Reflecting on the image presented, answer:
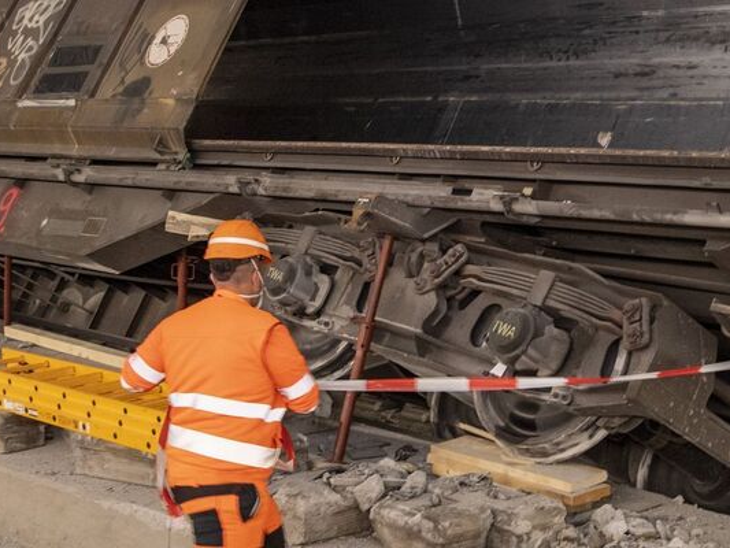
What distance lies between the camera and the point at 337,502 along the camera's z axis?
3.82 m

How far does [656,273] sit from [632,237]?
0.16m

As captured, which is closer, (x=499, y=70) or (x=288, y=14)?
(x=499, y=70)

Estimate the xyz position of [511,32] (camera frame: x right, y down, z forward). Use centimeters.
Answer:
(83, -137, 688)

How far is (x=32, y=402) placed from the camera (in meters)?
4.83

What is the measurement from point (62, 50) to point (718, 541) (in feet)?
16.9

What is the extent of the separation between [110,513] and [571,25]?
370 centimetres

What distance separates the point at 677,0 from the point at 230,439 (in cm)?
389

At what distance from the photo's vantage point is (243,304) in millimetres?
3273

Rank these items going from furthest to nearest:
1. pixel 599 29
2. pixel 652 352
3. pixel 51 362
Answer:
pixel 599 29, pixel 51 362, pixel 652 352

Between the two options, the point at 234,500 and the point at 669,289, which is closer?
the point at 234,500

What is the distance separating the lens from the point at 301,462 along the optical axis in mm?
4417

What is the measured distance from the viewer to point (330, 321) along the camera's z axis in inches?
199

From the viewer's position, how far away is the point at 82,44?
725cm

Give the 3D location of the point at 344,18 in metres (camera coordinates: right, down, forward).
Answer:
(-0.12, -1.61, 7.82)

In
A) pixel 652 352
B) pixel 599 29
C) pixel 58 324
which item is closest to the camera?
pixel 652 352

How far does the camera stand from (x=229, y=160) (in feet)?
20.0

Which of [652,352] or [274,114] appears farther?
[274,114]

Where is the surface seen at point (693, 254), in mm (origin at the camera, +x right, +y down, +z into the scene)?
(1146, -70, 4187)

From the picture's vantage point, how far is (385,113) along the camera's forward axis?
7.52m

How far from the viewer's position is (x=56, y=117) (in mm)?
7011

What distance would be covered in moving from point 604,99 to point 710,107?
0.67 meters

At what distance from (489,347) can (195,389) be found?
1.33 metres
